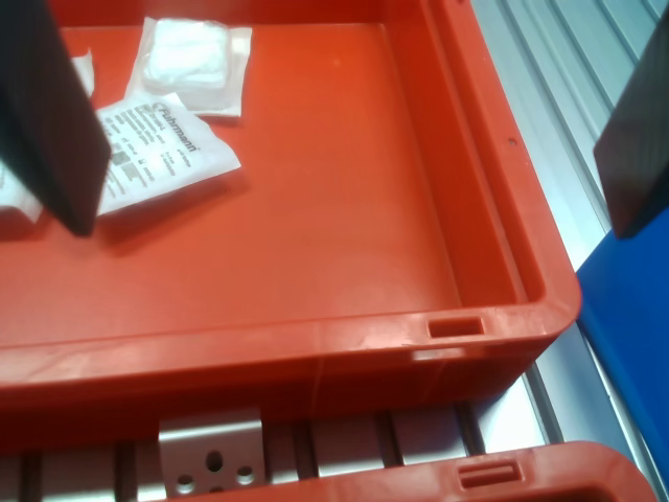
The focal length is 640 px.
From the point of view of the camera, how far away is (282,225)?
0.357m

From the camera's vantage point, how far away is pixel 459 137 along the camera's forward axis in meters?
0.331

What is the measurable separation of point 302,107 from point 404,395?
7.99 inches

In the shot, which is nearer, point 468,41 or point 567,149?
point 468,41

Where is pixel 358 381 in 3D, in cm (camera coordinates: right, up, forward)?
(0.9, -5.6, 26.3)

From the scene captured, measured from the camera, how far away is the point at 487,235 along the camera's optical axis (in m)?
0.305

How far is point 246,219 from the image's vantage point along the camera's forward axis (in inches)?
14.04

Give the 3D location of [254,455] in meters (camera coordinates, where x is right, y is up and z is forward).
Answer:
(-0.033, -0.086, 0.261)

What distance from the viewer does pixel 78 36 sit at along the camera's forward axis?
420 millimetres

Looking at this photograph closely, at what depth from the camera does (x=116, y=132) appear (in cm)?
34.1

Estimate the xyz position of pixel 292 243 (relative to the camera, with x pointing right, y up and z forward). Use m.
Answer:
(-0.024, 0.001, 0.352)

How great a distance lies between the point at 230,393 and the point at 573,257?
0.219m

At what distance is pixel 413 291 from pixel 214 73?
0.175 m

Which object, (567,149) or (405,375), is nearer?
(405,375)

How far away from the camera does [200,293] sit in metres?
0.329

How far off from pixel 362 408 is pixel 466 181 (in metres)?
0.125

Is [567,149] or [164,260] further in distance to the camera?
[567,149]

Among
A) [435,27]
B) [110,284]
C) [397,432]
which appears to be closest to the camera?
[397,432]

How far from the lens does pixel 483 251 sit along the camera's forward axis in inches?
12.21

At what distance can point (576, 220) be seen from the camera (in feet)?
1.258

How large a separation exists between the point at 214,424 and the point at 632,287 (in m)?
0.201

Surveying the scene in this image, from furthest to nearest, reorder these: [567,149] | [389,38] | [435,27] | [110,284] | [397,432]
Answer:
1. [389,38]
2. [567,149]
3. [435,27]
4. [110,284]
5. [397,432]

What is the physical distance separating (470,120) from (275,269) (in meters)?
0.127
